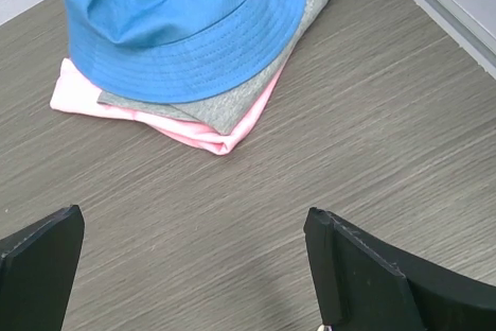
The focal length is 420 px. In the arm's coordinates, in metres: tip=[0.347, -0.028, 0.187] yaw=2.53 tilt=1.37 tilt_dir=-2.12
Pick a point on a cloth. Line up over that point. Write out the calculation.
Cloth: pixel (219, 111)
Where the gripper would land: (274, 305)
Offset right in the image ≈ -0.027 m
Offset up in the image ≈ 0.150 m
Image right, in the arm's axes = (cos(yaw), sin(yaw)) = (cos(2.53), sin(2.53)) = (-0.819, 0.574)
Image up, in the arm's axes = (-sin(yaw), cos(yaw)) = (-0.574, -0.819)
Move = offset right * image right + offset up * image up = -0.027 * (-0.819, 0.574) + 0.150 * (-0.574, -0.819) = (-0.064, -0.138) m
New position = tip + move = (0.347, -0.028) + (-0.064, -0.138) = (0.283, -0.166) m
Length of the move = sqrt((-0.064)^2 + (-0.138)^2) = 0.152 m
Lined up already (within 0.02 m)? 0.152 >= 0.02, so no
